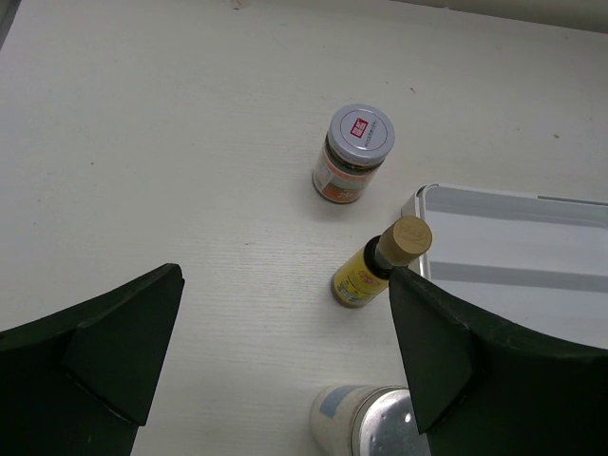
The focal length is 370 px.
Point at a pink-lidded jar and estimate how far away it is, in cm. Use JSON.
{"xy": [359, 140], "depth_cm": 33.7}
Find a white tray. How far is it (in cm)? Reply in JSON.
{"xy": [520, 256], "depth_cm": 41.5}
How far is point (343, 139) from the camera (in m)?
0.335
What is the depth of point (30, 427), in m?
0.070
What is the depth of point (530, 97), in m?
0.518
